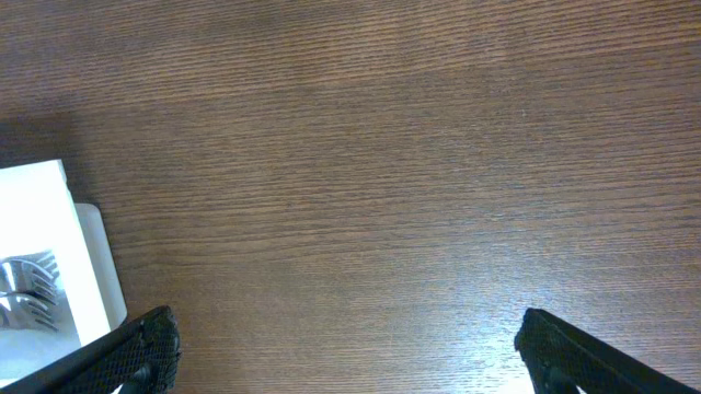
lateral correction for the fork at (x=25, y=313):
left
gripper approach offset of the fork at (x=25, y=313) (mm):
107
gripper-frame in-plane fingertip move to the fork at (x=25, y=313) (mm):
left: 214, down: 97
